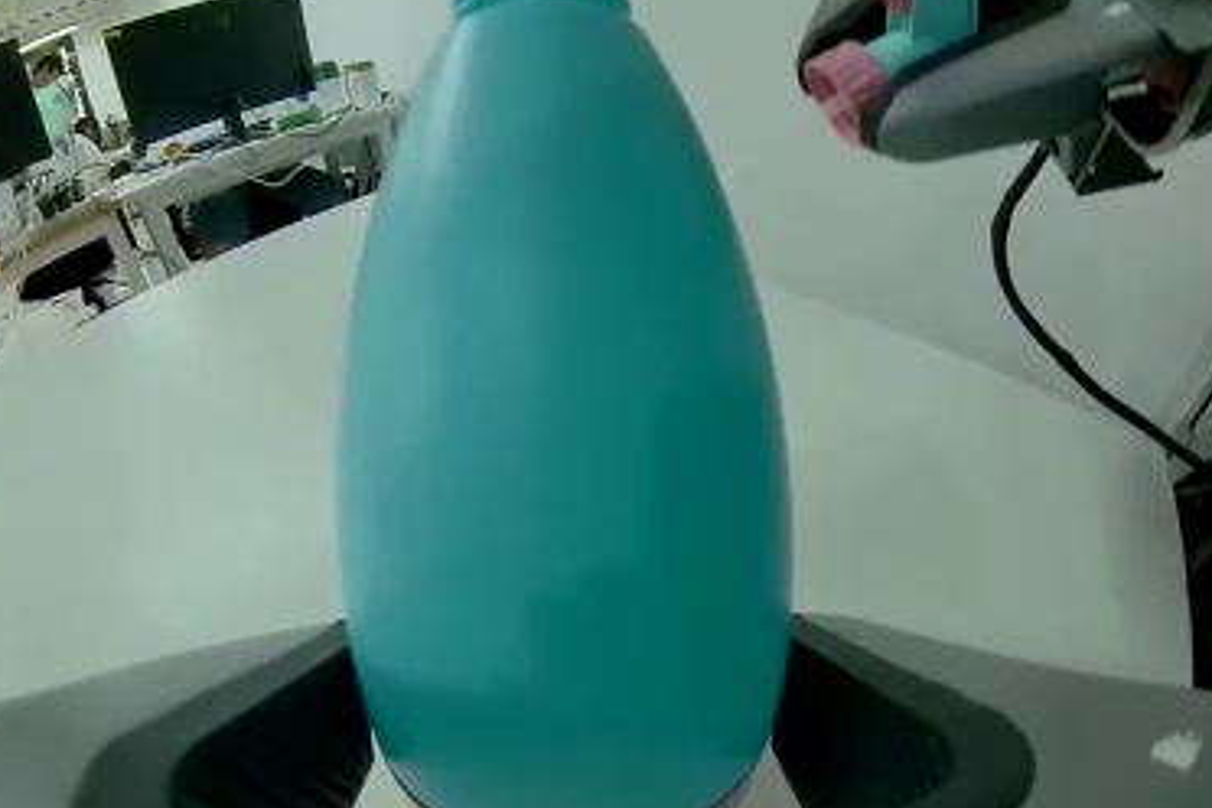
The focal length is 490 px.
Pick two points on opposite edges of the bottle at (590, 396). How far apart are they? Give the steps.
Physical size ≈ 5.2 cm
Edges: (343, 409), (773, 388)
Size in the image = √((773 - 343)² + (409 - 388)²) = 431 px
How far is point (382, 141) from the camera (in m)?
1.460
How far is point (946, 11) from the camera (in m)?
0.105
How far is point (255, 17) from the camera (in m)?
1.116
